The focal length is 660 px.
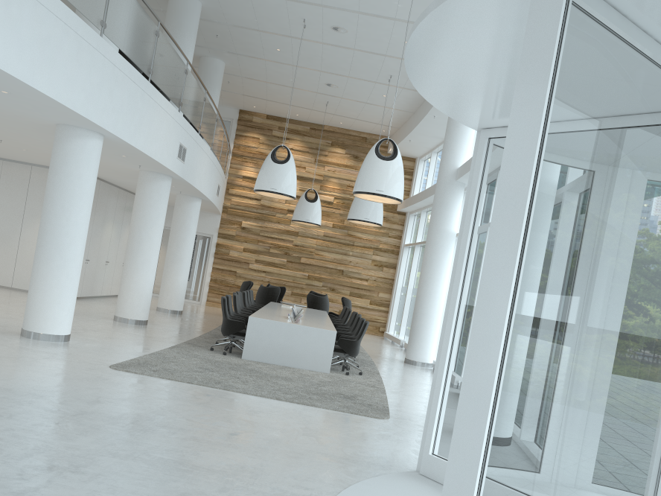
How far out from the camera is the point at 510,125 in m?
2.94

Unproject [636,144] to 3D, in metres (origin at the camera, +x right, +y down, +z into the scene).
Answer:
(1.19, -0.40, 2.56)

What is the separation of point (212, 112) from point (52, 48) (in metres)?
8.18

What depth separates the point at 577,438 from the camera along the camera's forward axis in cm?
251

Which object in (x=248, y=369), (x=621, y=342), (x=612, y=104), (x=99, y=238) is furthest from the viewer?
(x=99, y=238)

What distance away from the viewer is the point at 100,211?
1733 centimetres

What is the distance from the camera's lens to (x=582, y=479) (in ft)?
8.13

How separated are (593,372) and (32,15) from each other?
7079 millimetres

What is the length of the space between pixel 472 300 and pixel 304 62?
12.0m

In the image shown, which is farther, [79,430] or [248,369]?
[248,369]

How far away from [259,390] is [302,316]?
5050mm

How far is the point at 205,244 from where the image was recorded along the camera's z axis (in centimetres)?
2259

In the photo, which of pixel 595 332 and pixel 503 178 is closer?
pixel 595 332

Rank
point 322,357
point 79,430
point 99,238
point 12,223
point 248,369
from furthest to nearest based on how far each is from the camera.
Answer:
point 99,238
point 12,223
point 322,357
point 248,369
point 79,430

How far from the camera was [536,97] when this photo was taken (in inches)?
113

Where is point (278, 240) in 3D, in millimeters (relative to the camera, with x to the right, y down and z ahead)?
(-1745, -252, 22462)

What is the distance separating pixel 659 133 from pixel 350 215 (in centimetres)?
1351

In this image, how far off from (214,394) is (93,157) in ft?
13.8

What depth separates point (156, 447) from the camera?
527cm

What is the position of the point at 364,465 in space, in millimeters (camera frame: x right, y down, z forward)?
(301, 1934, 5763)

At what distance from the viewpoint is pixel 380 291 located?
22357 mm

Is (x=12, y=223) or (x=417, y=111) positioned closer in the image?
(x=12, y=223)

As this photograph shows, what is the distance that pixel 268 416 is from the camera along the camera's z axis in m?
7.06
